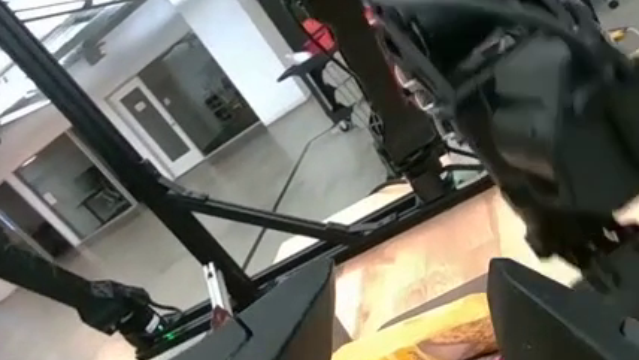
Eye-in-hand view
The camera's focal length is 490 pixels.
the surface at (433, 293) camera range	54.7 cm
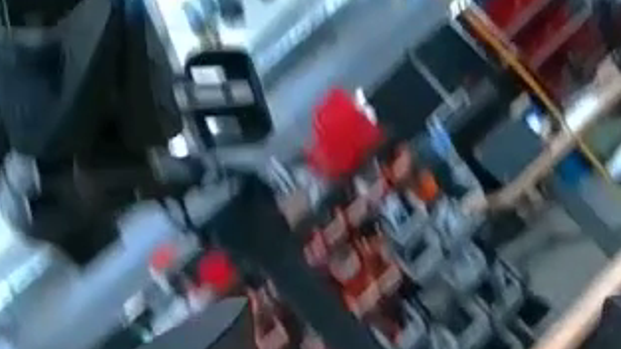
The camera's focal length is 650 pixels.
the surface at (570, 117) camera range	239.2 cm
